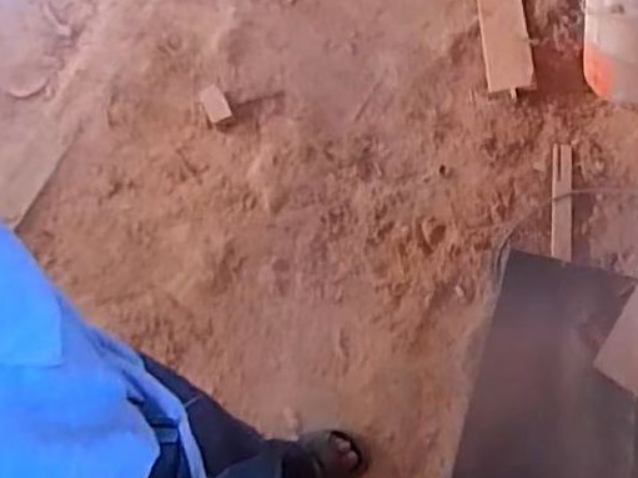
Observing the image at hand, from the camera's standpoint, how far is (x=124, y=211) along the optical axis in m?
1.73

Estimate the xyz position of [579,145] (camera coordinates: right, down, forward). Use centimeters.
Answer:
(60.9, -22.0, 162.5)

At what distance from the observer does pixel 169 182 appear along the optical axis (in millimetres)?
1760

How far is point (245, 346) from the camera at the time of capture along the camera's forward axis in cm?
152.6

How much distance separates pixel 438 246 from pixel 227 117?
58.9cm

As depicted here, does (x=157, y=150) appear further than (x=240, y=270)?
Yes

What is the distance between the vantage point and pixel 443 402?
149.4cm

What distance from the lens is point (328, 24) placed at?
76.54 inches

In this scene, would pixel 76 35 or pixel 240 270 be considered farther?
pixel 76 35

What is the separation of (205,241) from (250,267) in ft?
0.40

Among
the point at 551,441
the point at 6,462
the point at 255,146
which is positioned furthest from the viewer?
the point at 255,146

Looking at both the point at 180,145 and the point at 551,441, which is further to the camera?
the point at 180,145

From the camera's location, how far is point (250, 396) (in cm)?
150.9

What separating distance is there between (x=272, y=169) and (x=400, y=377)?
1.825 feet

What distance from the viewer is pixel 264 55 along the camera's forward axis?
1.89 m

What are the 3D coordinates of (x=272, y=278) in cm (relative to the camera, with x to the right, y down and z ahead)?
(-8.5, 8.0, 156.5)

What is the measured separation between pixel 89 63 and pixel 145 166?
376mm

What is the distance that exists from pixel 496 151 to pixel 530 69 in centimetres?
21.9

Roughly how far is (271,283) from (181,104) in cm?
54.7

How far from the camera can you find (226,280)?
5.193ft

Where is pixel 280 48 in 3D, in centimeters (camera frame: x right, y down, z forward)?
(-8.8, -48.2, 188.3)

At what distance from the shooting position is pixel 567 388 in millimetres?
667

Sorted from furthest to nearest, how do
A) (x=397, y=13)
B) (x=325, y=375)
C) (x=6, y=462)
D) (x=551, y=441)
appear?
(x=397, y=13)
(x=325, y=375)
(x=551, y=441)
(x=6, y=462)
